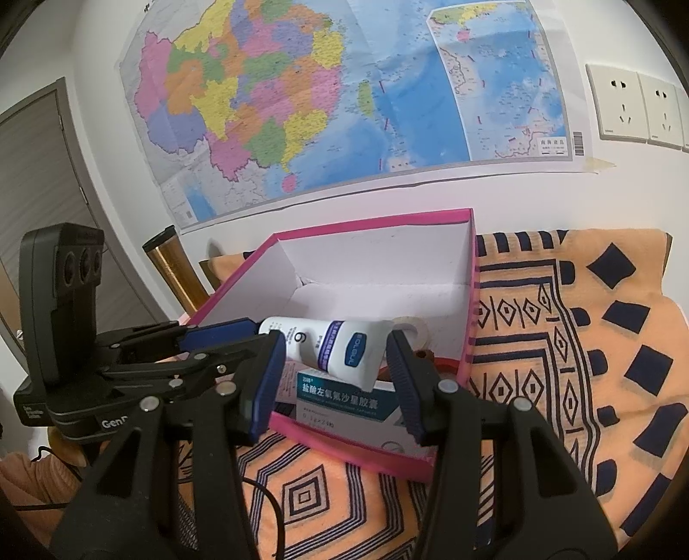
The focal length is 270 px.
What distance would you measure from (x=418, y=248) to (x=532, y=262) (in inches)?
5.65

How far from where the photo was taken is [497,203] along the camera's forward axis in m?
0.269

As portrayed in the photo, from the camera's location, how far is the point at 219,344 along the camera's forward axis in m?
0.138

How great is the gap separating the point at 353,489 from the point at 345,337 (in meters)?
0.152

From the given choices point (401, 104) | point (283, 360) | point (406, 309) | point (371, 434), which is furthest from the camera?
point (406, 309)

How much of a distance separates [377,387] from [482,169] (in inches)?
10.17

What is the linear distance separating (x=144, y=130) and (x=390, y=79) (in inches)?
26.68

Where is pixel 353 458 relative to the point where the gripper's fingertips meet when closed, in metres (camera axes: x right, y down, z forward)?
(0.013, 0.099, 0.027)

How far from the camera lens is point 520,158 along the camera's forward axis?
0.732 ft

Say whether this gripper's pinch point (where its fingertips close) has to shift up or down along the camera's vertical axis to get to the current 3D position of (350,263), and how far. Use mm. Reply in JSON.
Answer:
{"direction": "up", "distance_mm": 47}

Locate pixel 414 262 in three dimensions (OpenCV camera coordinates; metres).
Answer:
(0.100, -0.011, 0.321)

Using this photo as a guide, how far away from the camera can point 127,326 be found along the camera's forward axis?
3.600 ft

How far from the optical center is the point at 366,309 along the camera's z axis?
346mm

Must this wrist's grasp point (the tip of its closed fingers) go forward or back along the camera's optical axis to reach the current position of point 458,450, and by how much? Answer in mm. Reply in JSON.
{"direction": "back", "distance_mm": 81}

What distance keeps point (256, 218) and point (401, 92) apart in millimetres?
354

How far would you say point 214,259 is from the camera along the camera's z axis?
0.595 m

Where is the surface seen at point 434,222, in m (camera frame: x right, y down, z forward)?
(0.109, -0.052, 0.272)

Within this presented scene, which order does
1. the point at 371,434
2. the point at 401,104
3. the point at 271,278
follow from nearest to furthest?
the point at 371,434 < the point at 401,104 < the point at 271,278

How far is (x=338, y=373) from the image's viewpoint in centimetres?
12.9

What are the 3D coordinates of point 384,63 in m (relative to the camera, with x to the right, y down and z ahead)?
(0.058, -0.237, 0.232)

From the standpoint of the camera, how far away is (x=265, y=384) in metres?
0.080

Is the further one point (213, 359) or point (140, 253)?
point (140, 253)

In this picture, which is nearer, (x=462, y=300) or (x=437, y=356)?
(x=437, y=356)

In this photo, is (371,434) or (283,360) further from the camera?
(371,434)

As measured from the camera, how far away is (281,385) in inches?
9.30

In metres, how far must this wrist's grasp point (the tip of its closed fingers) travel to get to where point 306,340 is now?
0.021

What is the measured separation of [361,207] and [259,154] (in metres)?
0.194
